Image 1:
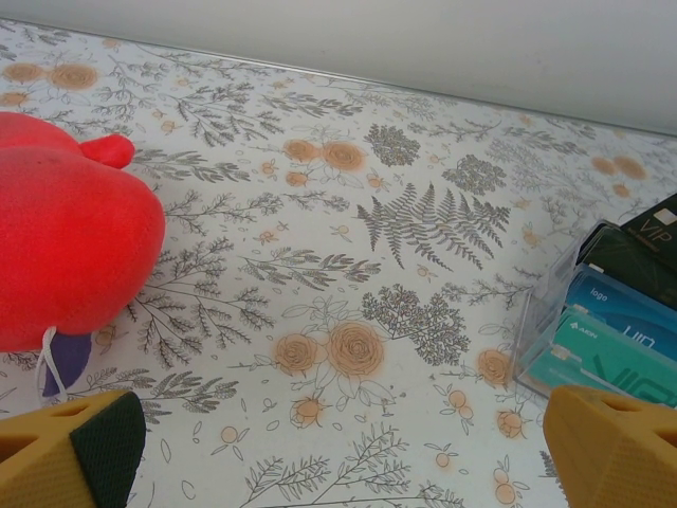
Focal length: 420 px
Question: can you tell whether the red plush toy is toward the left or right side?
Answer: left

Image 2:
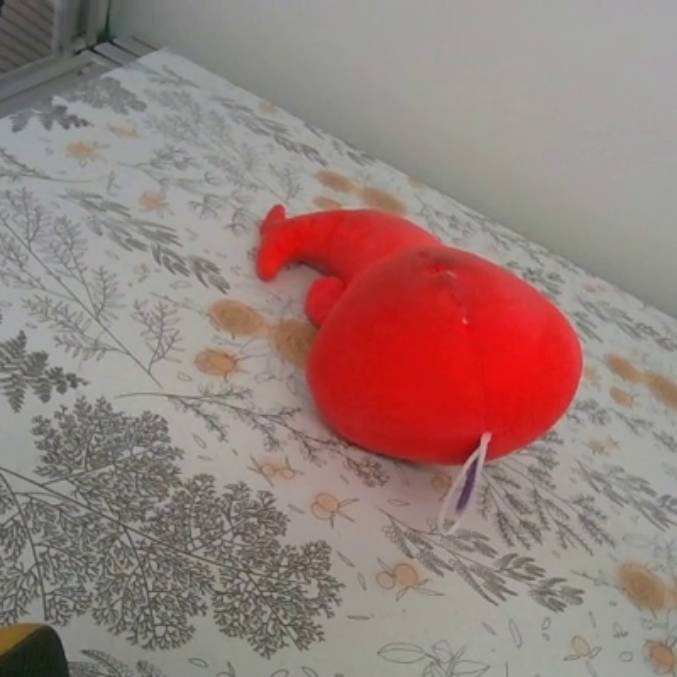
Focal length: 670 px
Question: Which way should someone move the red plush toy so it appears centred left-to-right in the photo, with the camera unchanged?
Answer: left

